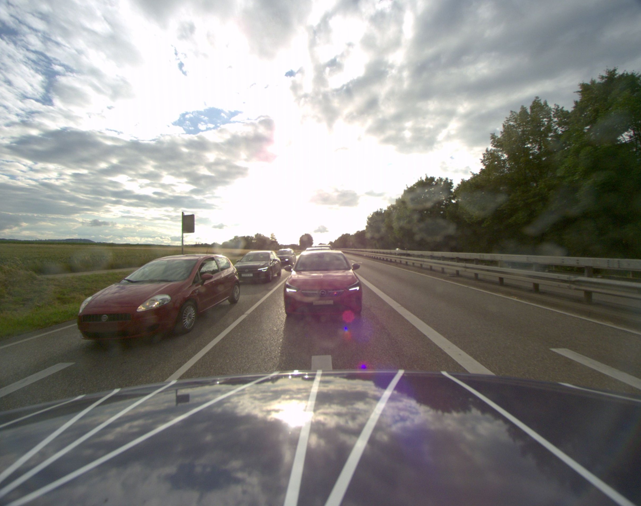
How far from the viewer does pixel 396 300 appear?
287 inches

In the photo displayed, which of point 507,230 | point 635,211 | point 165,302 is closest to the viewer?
point 165,302

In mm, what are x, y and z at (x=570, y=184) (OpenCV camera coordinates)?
(15127, -4166, 14680)

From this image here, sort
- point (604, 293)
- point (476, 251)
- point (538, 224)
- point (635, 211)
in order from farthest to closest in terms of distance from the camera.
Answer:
1. point (476, 251)
2. point (538, 224)
3. point (635, 211)
4. point (604, 293)

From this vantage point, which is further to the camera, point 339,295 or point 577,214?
point 577,214

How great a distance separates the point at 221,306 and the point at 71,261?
15.7 meters

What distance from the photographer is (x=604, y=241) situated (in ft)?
52.2

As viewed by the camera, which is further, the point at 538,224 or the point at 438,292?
the point at 538,224

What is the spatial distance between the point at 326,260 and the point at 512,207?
1964 centimetres

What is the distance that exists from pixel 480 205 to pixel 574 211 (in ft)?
21.9

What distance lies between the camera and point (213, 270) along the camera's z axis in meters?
6.29

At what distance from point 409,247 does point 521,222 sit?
102 feet

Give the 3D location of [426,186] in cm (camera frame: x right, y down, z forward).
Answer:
(1772, -1101, 4038)

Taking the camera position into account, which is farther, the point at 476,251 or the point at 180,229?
the point at 476,251

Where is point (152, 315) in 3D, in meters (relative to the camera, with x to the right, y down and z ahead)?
(-2.76, 1.03, 3.97)

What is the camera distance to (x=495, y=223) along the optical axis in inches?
968

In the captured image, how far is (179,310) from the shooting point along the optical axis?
4.30 metres

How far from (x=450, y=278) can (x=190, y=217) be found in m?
13.4

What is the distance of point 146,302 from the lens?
4.10 meters

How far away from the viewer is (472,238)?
27923mm

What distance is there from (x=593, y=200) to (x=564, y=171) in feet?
7.38

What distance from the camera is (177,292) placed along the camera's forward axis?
14.9ft

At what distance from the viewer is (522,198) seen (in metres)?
18.6
